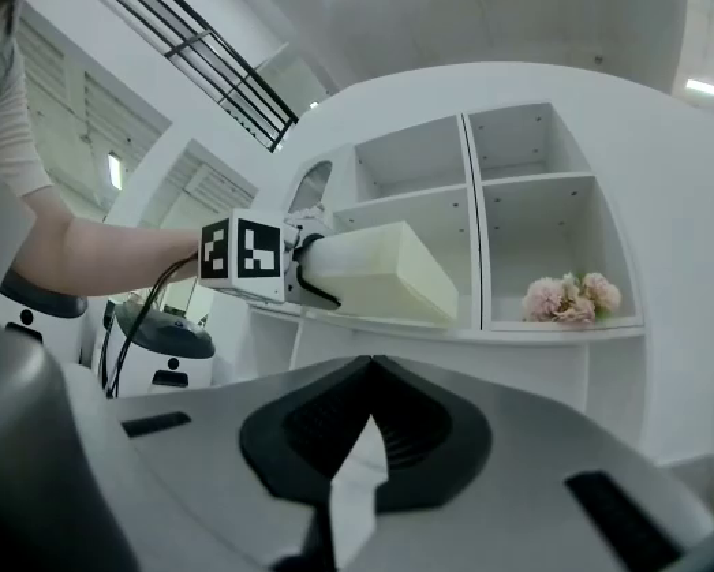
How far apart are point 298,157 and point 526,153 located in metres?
1.626

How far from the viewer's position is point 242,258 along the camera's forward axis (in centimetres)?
16.7

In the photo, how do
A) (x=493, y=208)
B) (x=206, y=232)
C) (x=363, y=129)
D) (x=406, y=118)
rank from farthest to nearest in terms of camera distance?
(x=363, y=129), (x=406, y=118), (x=493, y=208), (x=206, y=232)

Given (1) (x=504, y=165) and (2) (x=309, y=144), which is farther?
(2) (x=309, y=144)

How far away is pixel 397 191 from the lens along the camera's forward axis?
79.5 centimetres

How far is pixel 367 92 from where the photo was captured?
4.553 ft

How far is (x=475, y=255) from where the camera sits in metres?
0.345

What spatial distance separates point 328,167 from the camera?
27.45 inches

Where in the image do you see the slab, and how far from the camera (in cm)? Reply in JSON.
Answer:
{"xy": [385, 269], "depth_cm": 19.0}

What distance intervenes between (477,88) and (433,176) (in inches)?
30.28

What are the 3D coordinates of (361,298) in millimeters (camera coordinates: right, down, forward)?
(5, 16, 272)

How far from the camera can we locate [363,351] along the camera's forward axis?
26.87 inches

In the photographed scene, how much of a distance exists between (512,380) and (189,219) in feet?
12.835

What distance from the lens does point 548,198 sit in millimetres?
333

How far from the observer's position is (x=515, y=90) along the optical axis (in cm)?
60.0

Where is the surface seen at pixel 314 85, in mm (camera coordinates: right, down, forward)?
(-1037, -4429, 3320)

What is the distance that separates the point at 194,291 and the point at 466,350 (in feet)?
20.077

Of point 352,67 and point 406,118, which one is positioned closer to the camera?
point 406,118
